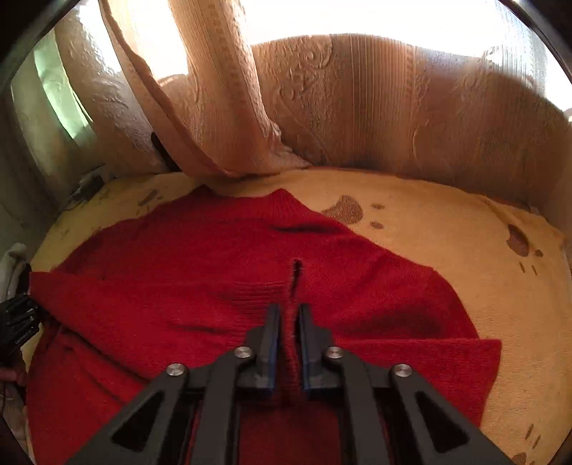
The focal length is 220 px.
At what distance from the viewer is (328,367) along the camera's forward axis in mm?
74

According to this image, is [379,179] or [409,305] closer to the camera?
[409,305]

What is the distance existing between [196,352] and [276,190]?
0.558ft

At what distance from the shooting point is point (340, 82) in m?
0.179

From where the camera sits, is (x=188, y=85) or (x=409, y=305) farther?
(x=188, y=85)

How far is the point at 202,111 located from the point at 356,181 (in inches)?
6.96

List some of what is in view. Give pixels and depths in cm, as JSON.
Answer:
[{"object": "blanket", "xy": [447, 233], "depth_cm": 16.5}, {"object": "sweater", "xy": [215, 268], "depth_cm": 17.4}]

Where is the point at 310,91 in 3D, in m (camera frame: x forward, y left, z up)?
(0.199, -0.024, 0.181)

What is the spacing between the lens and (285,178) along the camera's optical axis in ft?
0.794

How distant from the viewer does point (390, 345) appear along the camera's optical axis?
10.3cm

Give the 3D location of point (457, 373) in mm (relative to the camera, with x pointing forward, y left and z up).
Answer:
(81, -92, -66)

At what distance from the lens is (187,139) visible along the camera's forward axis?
17.9 cm

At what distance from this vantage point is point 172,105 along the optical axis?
146mm

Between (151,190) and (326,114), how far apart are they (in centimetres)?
29.5

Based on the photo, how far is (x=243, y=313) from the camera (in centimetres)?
14.3

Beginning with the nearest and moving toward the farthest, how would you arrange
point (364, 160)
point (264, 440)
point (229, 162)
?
point (264, 440)
point (229, 162)
point (364, 160)

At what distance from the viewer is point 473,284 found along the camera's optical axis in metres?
0.131

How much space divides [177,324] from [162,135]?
19.9cm
